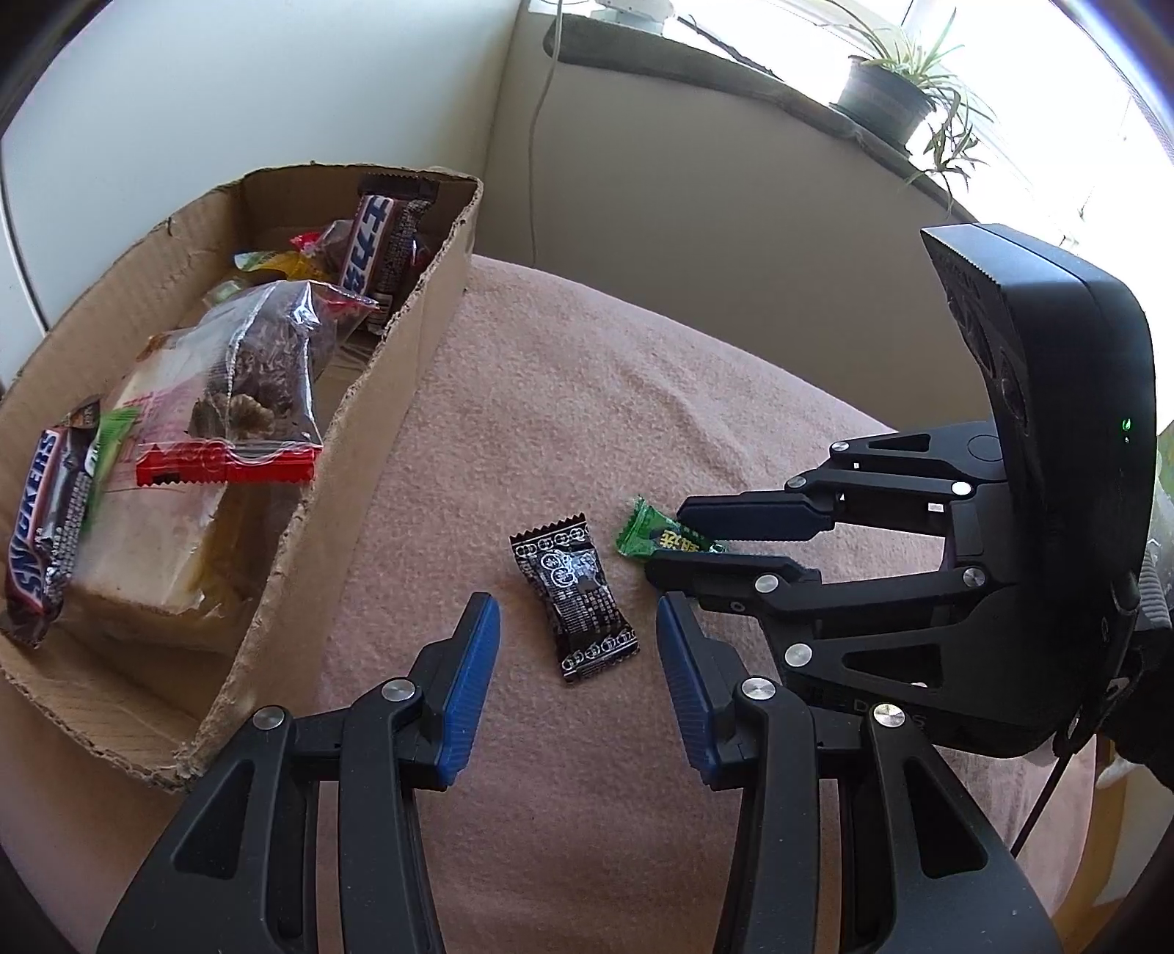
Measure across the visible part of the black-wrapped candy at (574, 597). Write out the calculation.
True span ≈ 5.2 cm
Edge pixels: (546, 526), (604, 669)
Span in pixels = √((604 - 546)² + (669 - 526)²) = 154 px
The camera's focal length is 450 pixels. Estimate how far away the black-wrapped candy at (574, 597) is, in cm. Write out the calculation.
Distance = focal length · true span / span in pixels = 450 · 5.2 / 154 = 15.2 cm
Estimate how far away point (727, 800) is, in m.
0.12
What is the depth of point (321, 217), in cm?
19.7
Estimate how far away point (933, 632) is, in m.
0.08
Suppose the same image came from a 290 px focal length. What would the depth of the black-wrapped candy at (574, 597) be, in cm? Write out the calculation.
Distance = focal length · true span / span in pixels = 290 · 5.2 / 154 = 9.8 cm
